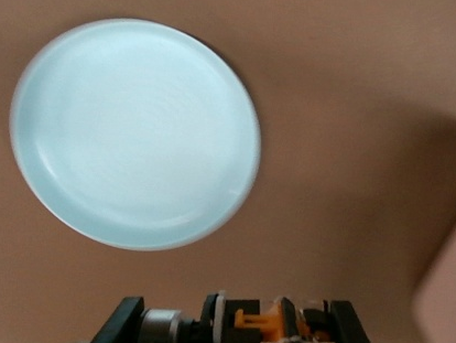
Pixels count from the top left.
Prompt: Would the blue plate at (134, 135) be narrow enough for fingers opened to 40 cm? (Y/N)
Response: Y.

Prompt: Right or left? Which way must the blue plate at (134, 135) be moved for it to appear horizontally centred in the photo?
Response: Right.

